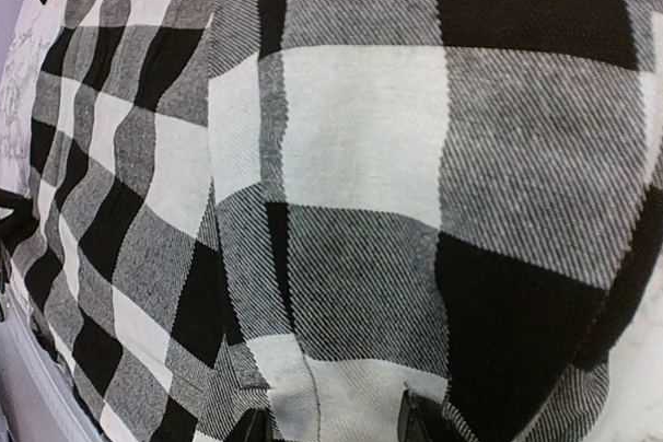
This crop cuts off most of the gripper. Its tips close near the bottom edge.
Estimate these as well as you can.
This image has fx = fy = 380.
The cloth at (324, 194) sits 3.2 inches from the camera.
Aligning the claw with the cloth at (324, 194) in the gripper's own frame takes 0.1 inches to the left and 2.3 inches up.
